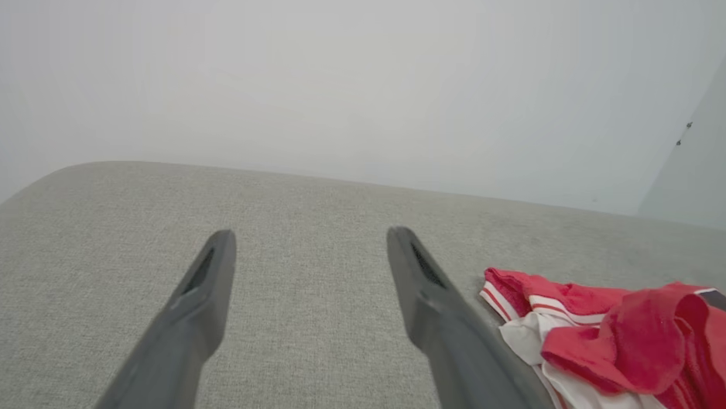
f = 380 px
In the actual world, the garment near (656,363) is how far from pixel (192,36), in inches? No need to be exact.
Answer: Just about 23 inches.
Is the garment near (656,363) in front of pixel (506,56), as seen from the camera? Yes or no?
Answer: Yes.
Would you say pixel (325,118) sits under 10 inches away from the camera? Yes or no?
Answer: No.
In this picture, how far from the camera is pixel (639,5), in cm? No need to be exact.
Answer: I'd estimate 60 centimetres.
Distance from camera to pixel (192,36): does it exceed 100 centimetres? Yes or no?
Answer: No.
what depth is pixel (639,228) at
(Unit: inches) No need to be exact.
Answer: Somewhere near 18 inches.
